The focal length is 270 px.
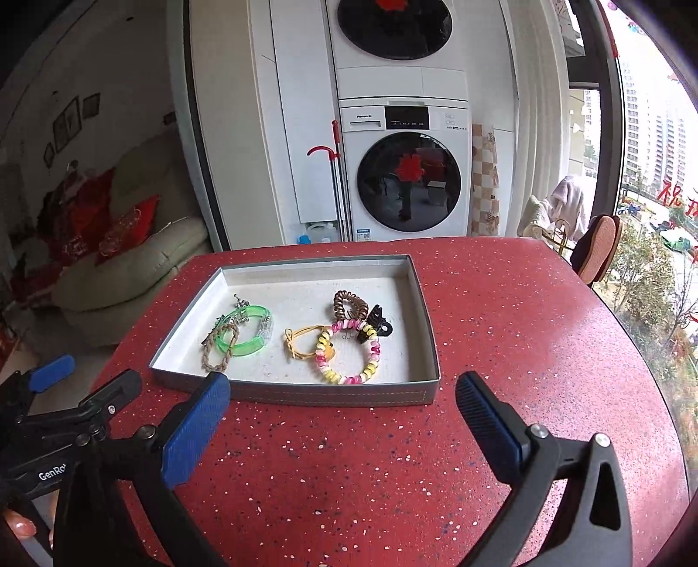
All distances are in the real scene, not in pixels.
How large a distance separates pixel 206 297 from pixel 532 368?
0.422 metres

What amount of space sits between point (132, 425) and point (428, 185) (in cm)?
131.3

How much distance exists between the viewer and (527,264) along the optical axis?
37.7 cm

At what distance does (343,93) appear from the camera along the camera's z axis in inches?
36.22

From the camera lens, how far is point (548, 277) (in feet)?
1.116

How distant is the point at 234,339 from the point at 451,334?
239 mm

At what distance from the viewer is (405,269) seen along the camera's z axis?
1.209 feet

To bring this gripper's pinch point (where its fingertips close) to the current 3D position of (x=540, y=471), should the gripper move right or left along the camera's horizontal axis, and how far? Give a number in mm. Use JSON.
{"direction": "right", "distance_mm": 52}

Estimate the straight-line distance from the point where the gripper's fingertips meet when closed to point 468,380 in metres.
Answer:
0.060

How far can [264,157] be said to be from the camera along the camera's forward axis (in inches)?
34.24

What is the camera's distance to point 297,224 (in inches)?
50.38

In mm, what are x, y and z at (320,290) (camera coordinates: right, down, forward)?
(-29, -10, 370)

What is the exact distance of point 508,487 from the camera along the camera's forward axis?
0.137 metres

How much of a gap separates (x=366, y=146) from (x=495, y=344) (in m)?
1.085

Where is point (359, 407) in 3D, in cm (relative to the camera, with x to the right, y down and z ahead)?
(1.6, 9.6, 22.3)

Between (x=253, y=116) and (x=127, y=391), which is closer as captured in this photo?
(x=127, y=391)

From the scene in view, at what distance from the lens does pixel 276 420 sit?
0.716ft

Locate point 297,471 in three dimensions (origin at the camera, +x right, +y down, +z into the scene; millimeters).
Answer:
(-35, 137, 178)

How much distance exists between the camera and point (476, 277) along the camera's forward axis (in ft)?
1.187

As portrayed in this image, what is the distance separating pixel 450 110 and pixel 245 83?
2.815 ft

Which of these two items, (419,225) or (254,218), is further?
(419,225)

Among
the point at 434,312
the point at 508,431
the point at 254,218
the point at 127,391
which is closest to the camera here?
the point at 508,431

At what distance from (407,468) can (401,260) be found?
26.8cm

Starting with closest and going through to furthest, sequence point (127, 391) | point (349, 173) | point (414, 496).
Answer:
point (127, 391)
point (414, 496)
point (349, 173)

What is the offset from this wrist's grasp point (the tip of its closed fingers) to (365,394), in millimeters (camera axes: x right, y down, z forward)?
(18, 42, 79)

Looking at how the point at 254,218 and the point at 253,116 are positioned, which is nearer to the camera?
the point at 253,116

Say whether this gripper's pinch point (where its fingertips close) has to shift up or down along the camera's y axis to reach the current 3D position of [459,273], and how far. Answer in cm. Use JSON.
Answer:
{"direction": "up", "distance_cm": 7.4}
